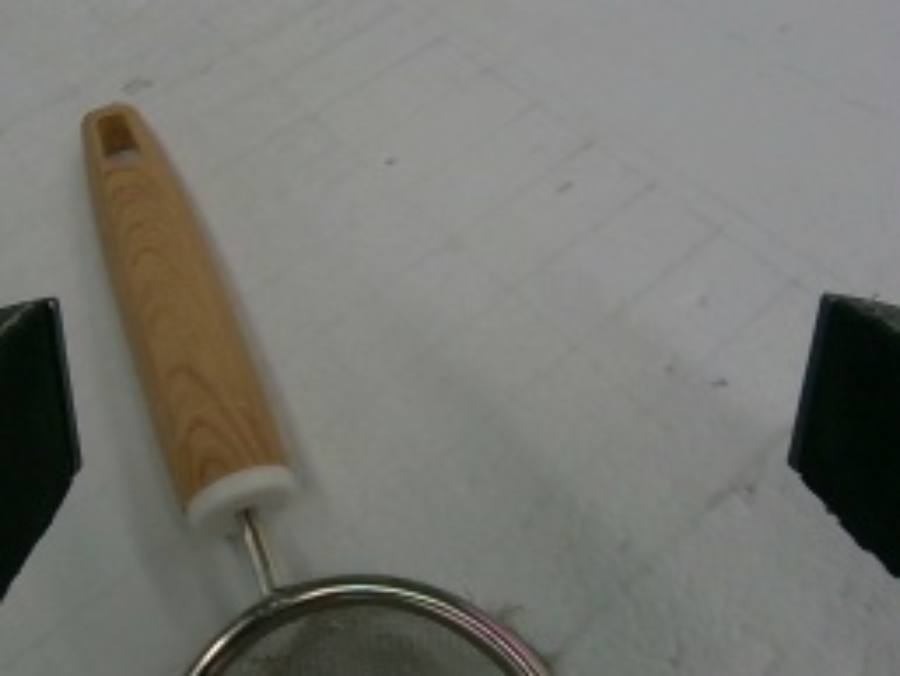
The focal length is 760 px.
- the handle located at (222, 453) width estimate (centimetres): 2.1
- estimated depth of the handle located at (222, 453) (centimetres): 13.8
